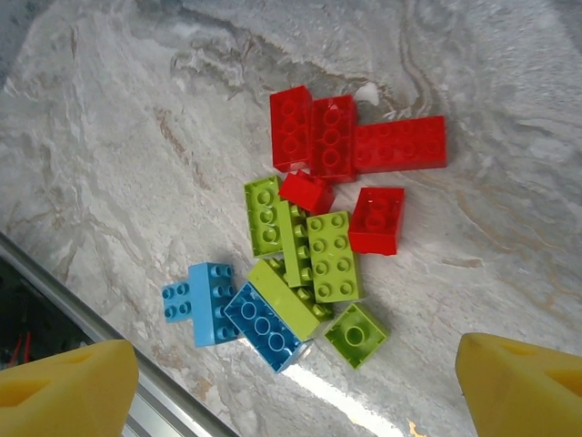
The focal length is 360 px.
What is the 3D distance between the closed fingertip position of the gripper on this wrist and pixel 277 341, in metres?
0.179

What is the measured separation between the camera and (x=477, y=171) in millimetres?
244

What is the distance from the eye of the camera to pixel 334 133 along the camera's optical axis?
27.1cm

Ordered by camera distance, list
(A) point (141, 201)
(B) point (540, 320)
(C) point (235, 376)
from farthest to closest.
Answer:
(A) point (141, 201) → (C) point (235, 376) → (B) point (540, 320)

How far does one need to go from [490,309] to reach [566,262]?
0.053 meters

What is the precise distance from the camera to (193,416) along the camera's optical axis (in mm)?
301

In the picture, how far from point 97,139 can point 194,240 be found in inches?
7.55

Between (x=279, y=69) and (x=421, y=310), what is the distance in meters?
0.238

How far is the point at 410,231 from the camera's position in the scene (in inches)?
10.04

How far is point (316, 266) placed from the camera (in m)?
0.255

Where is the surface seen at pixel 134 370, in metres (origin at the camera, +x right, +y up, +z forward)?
(-0.042, -0.040, 0.094)

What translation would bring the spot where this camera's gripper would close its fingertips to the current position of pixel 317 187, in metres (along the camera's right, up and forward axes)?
(0.017, 0.058, 0.163)

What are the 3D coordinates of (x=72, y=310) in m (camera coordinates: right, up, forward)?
(-0.235, -0.098, 0.376)

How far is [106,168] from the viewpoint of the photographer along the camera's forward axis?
0.394 meters

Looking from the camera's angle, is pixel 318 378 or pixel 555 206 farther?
pixel 318 378

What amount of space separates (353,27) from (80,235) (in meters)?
0.353

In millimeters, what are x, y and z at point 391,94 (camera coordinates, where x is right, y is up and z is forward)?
(78, 98, 278)

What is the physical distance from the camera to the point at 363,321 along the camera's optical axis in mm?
242

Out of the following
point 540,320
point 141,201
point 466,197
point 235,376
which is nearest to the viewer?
point 540,320

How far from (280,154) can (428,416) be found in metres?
0.214

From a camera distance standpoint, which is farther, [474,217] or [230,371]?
[230,371]

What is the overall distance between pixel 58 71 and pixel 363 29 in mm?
405

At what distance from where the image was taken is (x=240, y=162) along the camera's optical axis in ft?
1.063

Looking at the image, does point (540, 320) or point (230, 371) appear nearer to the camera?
point (540, 320)

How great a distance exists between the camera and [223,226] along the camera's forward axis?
0.320 m

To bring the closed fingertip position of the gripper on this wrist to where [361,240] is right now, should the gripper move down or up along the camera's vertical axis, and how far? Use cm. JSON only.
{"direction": "up", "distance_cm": 2.1}

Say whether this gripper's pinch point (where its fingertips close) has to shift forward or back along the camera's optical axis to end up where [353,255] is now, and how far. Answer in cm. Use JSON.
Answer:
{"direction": "forward", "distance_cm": 15.6}
